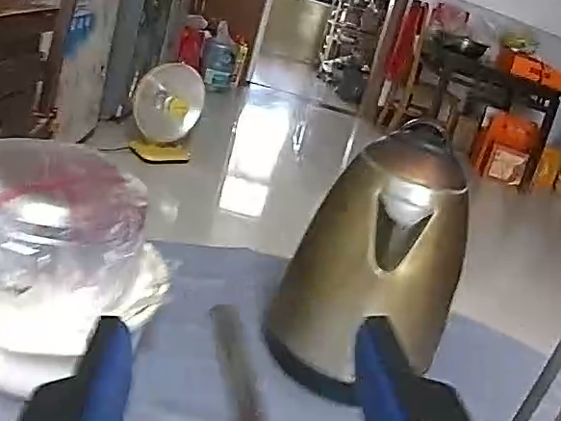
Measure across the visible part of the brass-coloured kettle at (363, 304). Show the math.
Real size ≈ 23.8 cm
Opposite edges: (315, 394), (450, 144)
Apparent size = √((450 - 315)² + (394 - 144)²) = 284 px
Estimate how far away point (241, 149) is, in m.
3.08
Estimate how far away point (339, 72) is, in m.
4.90
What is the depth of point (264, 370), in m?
0.50
